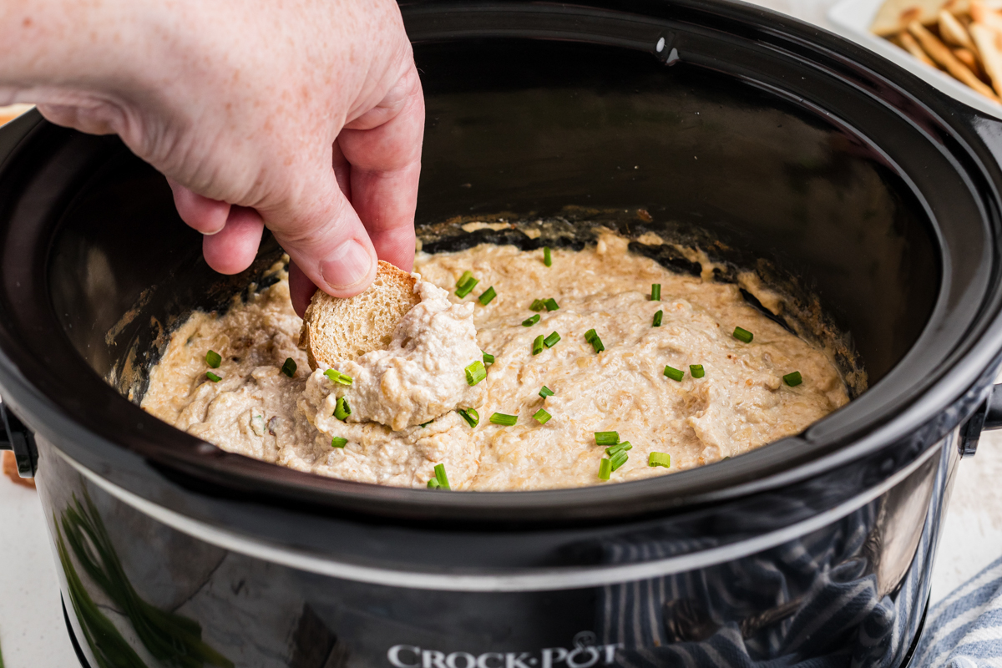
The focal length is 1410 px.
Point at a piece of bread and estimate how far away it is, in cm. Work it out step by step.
Position in the image: (356, 317)
Endpoints: (306, 350), (416, 281)
Size in the image = √((416 - 306)² + (350 - 281)²) = 130 px
Real size ≈ 4.0 cm
Depth = focal length · real size / size in the image = 1410 · 4.0 / 130 = 43.4 cm
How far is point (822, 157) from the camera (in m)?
0.439
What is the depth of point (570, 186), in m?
0.507
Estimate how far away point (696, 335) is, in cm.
46.5
